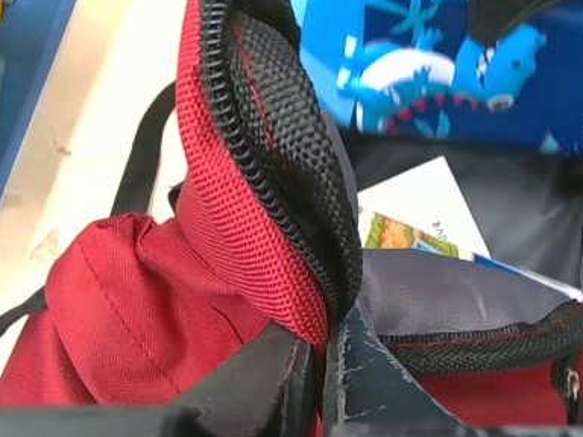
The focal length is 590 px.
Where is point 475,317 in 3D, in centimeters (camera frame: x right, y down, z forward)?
(5.0, 2.7, 15.6)

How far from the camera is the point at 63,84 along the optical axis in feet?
1.79

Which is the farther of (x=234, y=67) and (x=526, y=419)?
(x=526, y=419)

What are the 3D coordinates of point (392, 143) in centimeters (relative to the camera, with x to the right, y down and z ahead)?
(6.3, -4.6, 36.1)

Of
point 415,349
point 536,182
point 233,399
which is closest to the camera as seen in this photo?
point 233,399

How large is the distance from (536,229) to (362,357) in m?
0.28

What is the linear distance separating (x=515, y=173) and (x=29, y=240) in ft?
1.30

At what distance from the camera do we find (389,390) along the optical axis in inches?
3.29

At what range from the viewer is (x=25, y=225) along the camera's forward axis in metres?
0.53

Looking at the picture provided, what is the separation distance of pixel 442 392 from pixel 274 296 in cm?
9.8

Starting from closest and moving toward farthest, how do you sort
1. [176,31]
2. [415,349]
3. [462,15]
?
1. [415,349]
2. [462,15]
3. [176,31]

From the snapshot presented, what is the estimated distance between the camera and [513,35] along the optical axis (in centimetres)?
26.9

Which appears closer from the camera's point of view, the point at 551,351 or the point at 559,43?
the point at 551,351

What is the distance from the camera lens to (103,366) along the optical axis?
185 mm

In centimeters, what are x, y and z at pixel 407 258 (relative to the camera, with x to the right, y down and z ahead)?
(3.4, 1.2, 17.1)

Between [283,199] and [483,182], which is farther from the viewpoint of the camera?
[483,182]

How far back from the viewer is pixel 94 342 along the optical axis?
18.7 cm

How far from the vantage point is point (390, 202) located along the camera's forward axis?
0.36 metres

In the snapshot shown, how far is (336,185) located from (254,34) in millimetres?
28

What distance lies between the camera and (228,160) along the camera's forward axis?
3.64 inches

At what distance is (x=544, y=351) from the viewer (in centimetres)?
15.1

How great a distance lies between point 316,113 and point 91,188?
0.45 metres

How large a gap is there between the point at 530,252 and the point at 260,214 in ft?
0.94
